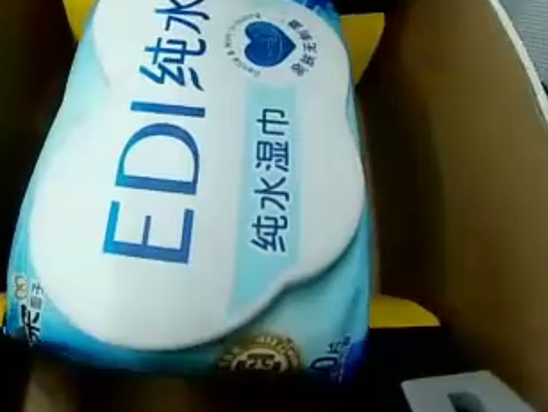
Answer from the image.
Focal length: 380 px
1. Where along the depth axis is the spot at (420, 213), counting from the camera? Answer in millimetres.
119 millimetres.
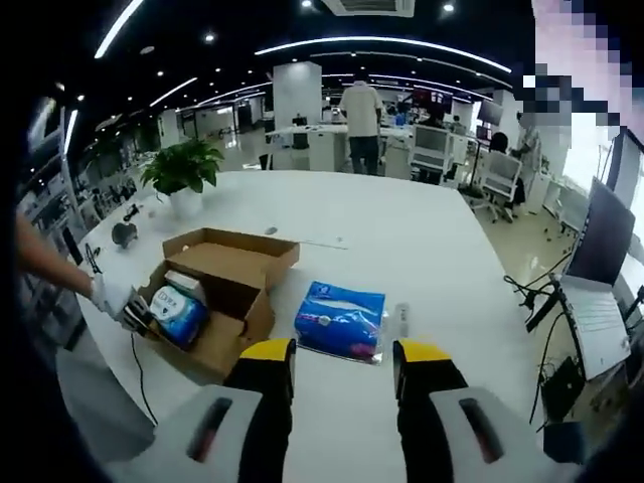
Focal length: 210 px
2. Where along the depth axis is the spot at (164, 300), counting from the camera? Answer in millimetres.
310 millimetres.
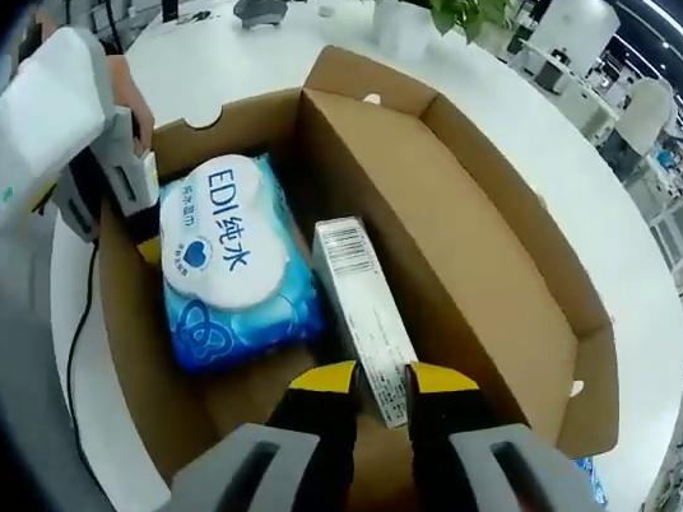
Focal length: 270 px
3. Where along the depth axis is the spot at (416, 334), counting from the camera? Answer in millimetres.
138 millimetres.
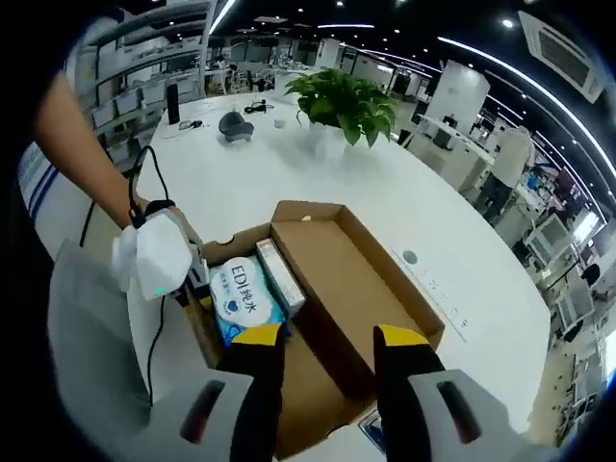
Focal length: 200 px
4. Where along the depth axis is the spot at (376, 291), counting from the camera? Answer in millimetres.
312 millimetres.
